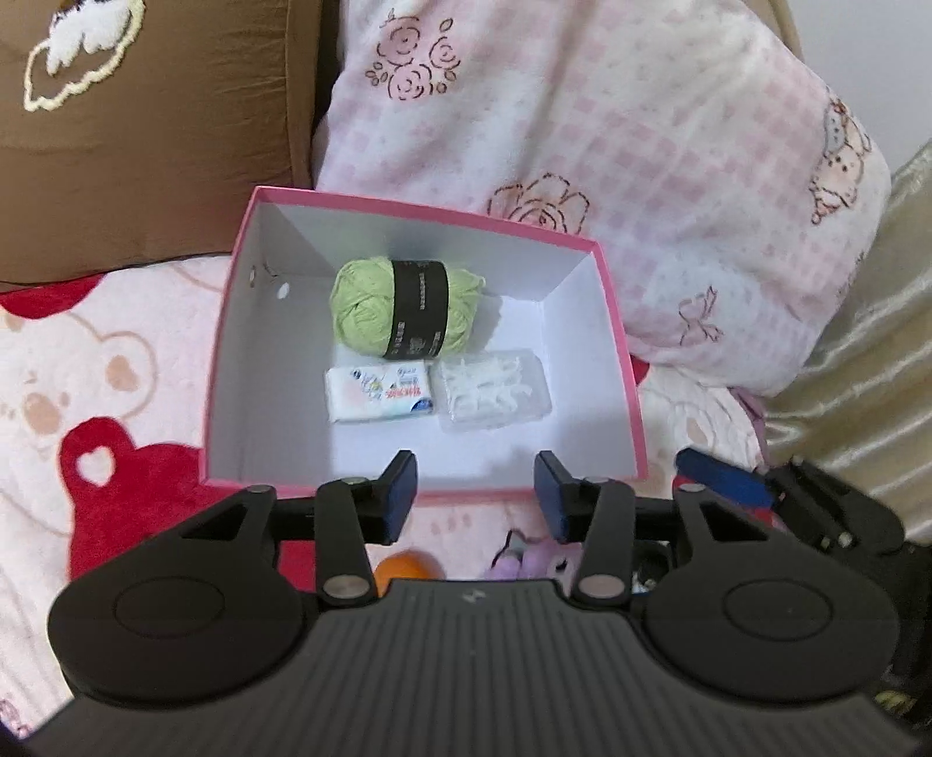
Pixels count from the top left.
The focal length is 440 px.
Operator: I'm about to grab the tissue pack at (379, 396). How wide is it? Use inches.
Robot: 1.7 inches wide.
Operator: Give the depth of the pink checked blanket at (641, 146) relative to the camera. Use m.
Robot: It's about 0.306 meters away.
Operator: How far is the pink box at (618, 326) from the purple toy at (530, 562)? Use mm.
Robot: About 197 millimeters.
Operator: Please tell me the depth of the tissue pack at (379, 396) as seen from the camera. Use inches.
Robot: About 12.9 inches from the camera.
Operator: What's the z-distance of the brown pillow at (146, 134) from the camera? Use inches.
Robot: Approximately 8.7 inches.
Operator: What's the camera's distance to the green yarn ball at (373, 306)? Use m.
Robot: The depth is 0.308 meters.
